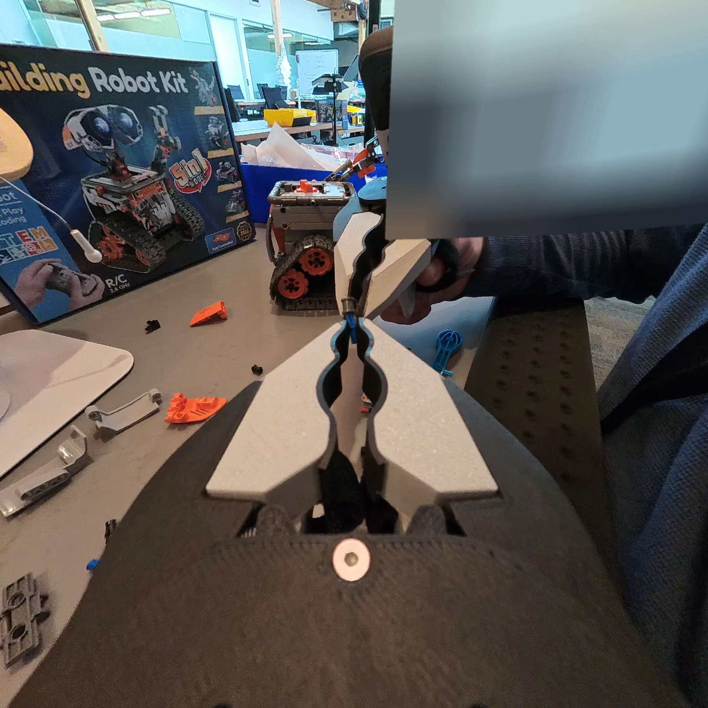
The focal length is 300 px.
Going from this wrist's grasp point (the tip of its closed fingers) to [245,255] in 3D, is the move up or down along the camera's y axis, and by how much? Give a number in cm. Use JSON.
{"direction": "up", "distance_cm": 14.4}

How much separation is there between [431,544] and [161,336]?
352 mm

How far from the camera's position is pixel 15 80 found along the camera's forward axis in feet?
0.851

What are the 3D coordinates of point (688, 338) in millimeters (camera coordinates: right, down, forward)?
(208, -9, 184)

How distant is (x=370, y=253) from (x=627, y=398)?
0.717ft

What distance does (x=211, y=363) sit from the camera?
11.39 inches

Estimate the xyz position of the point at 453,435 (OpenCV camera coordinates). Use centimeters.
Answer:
(2.5, 2.1, 7.6)

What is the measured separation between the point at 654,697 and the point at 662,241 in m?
0.372

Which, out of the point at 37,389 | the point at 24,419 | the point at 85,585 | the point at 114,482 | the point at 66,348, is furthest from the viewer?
the point at 66,348

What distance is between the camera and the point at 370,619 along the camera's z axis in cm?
4.3

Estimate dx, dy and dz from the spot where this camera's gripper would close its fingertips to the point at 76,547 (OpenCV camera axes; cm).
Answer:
(-16.0, 12.7, 2.0)

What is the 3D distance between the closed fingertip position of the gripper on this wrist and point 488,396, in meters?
0.145

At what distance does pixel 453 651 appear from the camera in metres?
0.040

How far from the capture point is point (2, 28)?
13.609 ft

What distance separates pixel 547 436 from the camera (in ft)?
0.687

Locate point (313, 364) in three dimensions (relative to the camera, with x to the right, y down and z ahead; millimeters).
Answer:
(-14, 3, 102)

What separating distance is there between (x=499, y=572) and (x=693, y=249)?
28.9 centimetres

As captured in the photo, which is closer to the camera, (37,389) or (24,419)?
(24,419)

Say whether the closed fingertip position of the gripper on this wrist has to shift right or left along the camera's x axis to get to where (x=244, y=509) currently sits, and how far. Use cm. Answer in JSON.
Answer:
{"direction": "left", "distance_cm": 2.2}

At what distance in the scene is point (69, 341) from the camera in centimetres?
30.5

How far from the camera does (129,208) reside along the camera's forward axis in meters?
0.356

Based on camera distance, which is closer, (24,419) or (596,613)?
(596,613)

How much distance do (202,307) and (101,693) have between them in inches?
14.71

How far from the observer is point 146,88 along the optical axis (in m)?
0.333

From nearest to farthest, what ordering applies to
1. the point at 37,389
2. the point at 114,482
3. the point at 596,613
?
the point at 596,613 → the point at 114,482 → the point at 37,389

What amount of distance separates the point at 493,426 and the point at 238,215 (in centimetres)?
51.9
